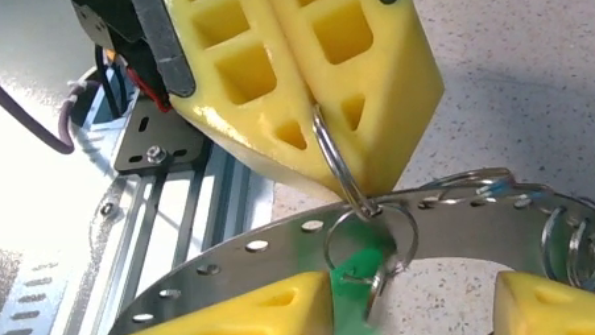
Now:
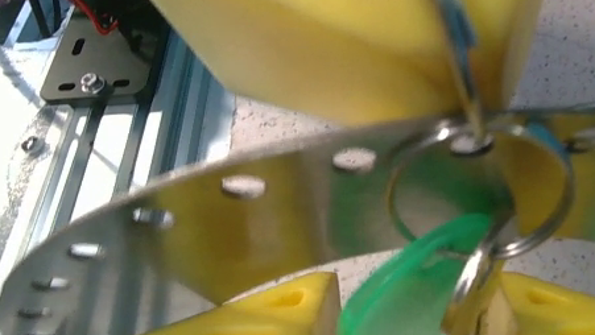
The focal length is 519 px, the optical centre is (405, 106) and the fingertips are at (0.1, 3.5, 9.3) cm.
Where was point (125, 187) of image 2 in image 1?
[186, 242]
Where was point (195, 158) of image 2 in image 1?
[243, 215]
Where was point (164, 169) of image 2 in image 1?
[217, 225]
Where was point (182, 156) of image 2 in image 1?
[232, 213]
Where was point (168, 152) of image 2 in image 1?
[220, 210]
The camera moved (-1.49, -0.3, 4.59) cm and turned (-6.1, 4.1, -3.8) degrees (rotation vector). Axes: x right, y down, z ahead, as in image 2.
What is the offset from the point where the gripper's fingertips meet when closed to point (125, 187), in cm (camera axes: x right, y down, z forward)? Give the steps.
Same point in image 1: (186, 242)
Lens distortion: small
With the camera's turn undone = (186, 242) rotated by (6.1, -4.1, 3.8) degrees = (139, 172)
Disparity in y = 172 − 187 = -15 px
Pixels from centre = 172 − 106 = 66 px
Depth = (focal length × move down − pixels from centre × move ahead) ÷ disparity = (519 × (-0.3) − 66 × 4.59) ÷ (-15) = (-155.7 − 302.94) ÷ (-15) = -458.64 ÷ (-15) = 30.6 cm
Right of the camera ≈ -16.7 cm
Down from the camera ≈ 4.8 cm
From the fingertips = (right, down, depth) − fingertips = (-16.7, 4.8, 30.6) − (0.1, 3.5, 9.3) = (-16.8, 1.3, 21.3) cm
Would the fingertips close on that exact spot? no
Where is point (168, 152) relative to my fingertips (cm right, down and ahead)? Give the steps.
Same point in image 1: (220, 210)
Lens distortion: small
With the camera's turn undone = (220, 210) rotated by (6.1, -4.1, 3.8) degrees = (175, 142)
Disparity in y = 142 − 152 = -10 px
Pixels from centre = 142 − 106 = 36 px
Depth = (focal length × move down − pixels from centre × move ahead) ÷ disparity = (519 × (-0.3) − 36 × 4.59) ÷ (-10) = (-155.7 − 165.24) ÷ (-10) = -320.94 ÷ (-10) = 32.1 cm
Right of the camera = (x − centre x) × depth ÷ focal length = (168 − 405) × 32.1 ÷ 519 = -14.7 cm
Down from the camera = (y − centre y) × depth ÷ focal length = (152 − 106) × 32.1 ÷ 519 = 2.8 cm
From the fingertips = (right, down, depth) − fingertips = (-14.7, 2.8, 32.1) − (0.1, 3.5, 9.3) = (-14.8, -0.7, 22.8) cm
Would the fingertips close on that exact spot? no
